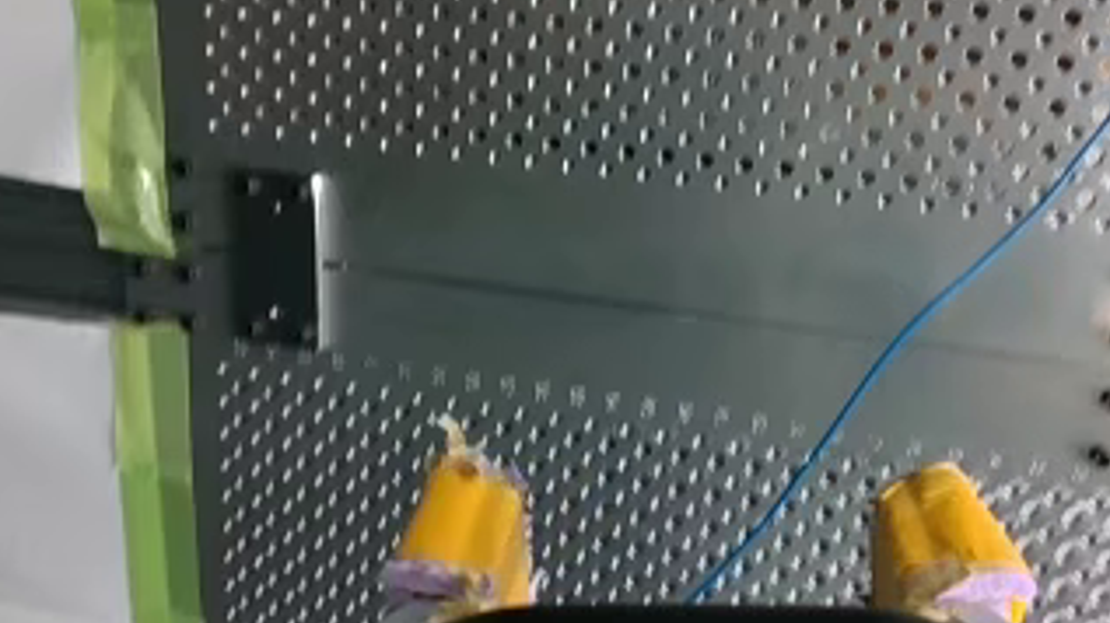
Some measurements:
* **the black plate at <271, 260> len:** 9.5 cm
* **the green tape at <113, 99> z-depth:** 57.5 cm
* **depth at the black plate at <271, 260>:** 57.9 cm
